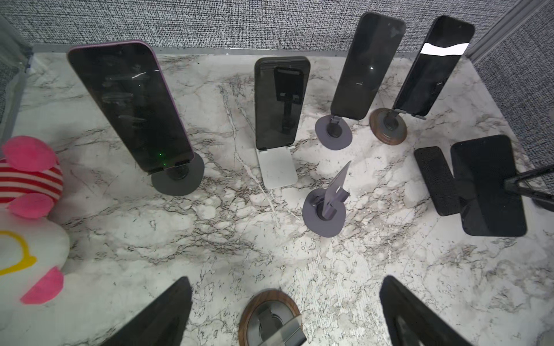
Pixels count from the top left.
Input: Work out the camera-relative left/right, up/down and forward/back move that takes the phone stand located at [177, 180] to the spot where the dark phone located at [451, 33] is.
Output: right: 464 mm, up: 234 mm and back: 9 mm
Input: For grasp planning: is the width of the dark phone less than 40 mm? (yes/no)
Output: no
